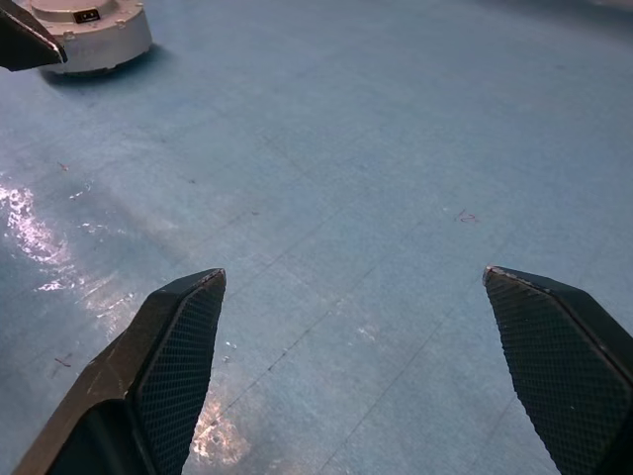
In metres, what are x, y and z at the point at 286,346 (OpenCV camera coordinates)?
(-0.010, 0.047, 0.165)

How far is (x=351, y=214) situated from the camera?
0.697 ft

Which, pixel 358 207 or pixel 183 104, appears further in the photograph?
pixel 183 104

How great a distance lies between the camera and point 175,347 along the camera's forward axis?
7.2 centimetres

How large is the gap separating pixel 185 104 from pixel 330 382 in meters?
0.232

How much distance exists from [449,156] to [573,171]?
7.3 centimetres

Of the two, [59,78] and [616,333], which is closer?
[616,333]

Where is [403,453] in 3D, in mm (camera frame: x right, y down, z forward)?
(33, 77, 137)

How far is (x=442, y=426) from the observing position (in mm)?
142

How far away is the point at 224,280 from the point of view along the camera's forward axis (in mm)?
102

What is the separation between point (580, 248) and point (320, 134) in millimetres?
163

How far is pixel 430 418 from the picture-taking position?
0.144m

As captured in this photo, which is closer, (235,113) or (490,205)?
(490,205)

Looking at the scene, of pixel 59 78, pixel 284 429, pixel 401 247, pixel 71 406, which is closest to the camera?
pixel 71 406

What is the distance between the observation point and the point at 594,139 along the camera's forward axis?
0.830 ft

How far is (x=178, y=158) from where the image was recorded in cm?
24.8

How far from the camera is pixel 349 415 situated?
147 mm

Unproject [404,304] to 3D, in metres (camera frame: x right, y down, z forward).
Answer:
(0.042, 0.030, 0.176)

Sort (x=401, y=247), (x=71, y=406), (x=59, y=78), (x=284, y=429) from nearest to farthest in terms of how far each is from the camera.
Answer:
(x=71, y=406)
(x=284, y=429)
(x=401, y=247)
(x=59, y=78)

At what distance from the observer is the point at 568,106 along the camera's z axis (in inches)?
10.99

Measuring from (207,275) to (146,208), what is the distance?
0.146 m

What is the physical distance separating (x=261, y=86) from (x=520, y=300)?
0.270 meters
